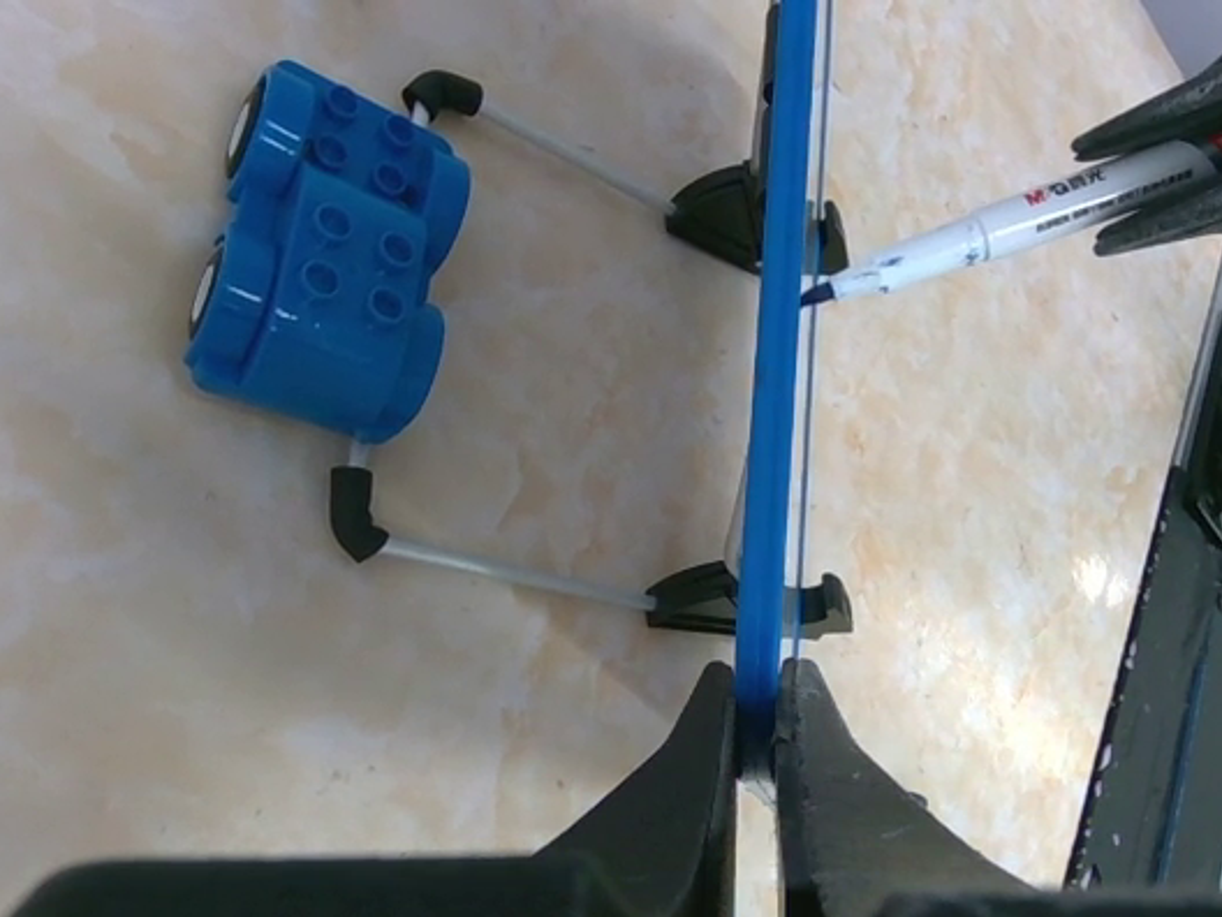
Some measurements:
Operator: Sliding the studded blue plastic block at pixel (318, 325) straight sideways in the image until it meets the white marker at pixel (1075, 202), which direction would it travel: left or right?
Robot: right
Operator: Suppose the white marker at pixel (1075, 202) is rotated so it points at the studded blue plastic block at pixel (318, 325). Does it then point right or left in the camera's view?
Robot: left
